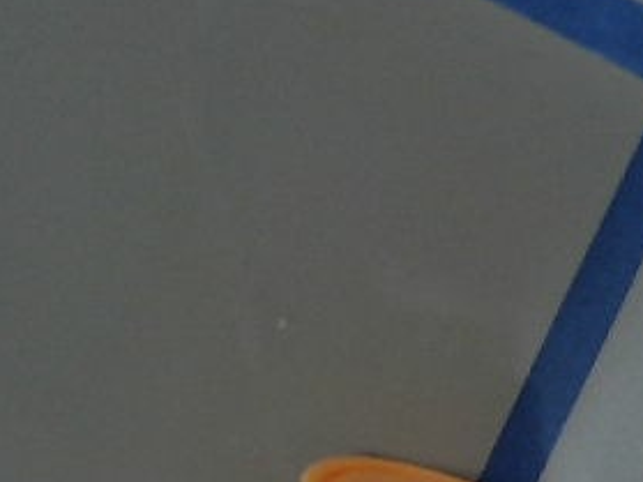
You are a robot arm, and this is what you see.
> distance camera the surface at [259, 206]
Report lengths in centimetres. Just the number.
16.3
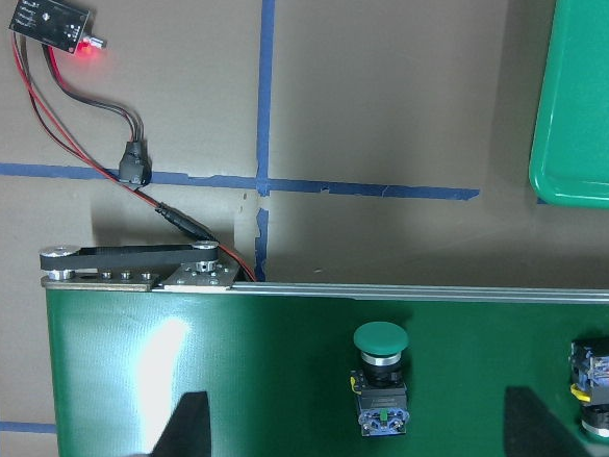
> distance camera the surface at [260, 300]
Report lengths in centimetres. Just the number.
35.1
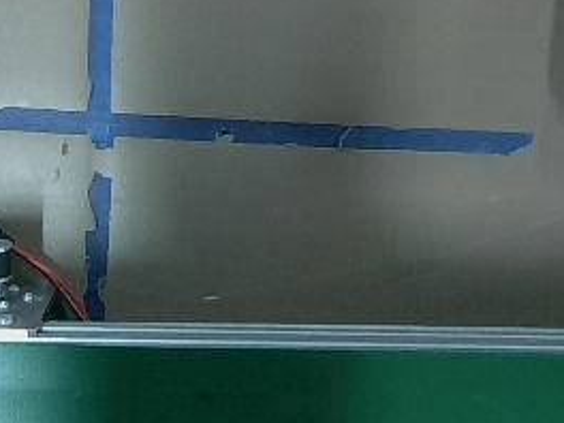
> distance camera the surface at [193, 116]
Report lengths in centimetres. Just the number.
41.8
